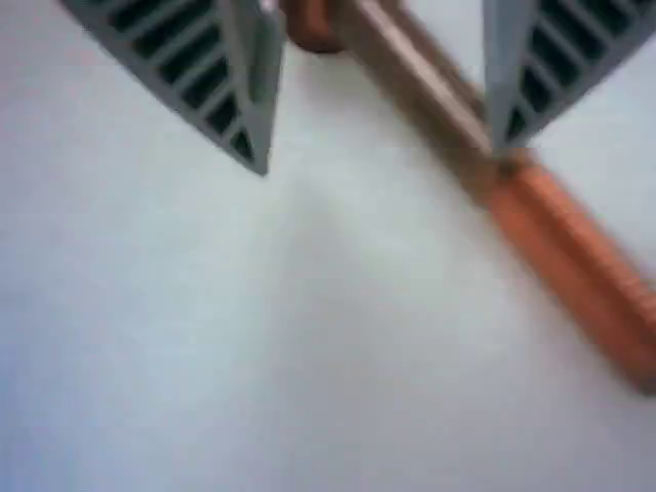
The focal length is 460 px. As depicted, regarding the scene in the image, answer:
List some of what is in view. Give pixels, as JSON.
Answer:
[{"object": "bolt", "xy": [554, 246]}]

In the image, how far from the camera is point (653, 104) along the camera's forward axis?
0.13 metres

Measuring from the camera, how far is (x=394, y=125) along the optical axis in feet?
0.45
